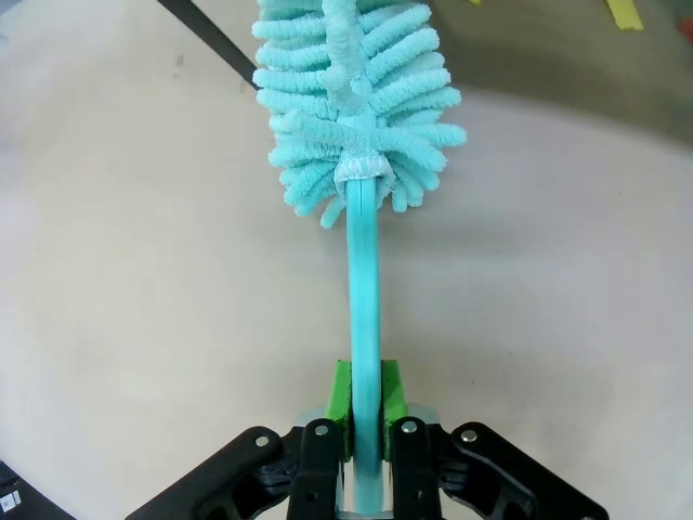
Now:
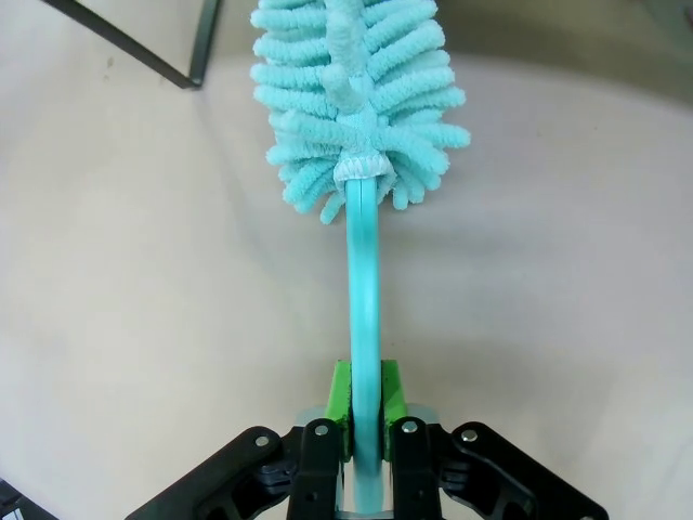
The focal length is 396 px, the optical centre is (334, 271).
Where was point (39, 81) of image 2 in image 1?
[86, 63]
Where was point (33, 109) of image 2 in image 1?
[78, 93]
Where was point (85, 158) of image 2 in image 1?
[143, 154]
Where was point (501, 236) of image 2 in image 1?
[591, 282]
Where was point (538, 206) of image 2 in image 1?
[624, 256]
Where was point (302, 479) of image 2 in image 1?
on the gripper
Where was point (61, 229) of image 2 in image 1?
[111, 227]
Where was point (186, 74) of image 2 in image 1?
hidden
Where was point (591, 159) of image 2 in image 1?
[671, 215]
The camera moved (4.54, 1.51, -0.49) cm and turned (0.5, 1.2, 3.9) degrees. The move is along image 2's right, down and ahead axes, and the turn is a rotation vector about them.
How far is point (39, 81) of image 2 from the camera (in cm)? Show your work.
Same point in image 1: (86, 63)
Lens distortion: too large to triangulate
Estimated depth ≈ 27.3 cm
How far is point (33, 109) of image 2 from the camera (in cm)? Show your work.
Same point in image 1: (78, 93)
Lens distortion: too large to triangulate
Estimated depth ≈ 27.5 cm
